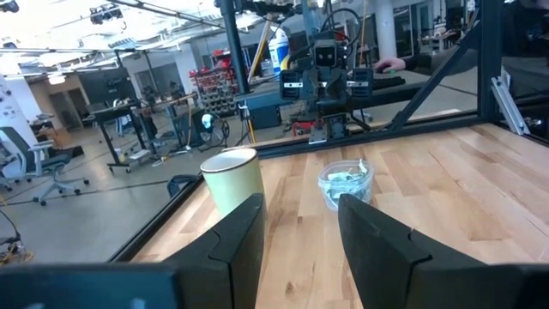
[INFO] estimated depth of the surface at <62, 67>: 3.73 metres
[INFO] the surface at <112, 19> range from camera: 3.53 metres
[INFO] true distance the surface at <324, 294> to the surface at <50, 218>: 3.17 metres
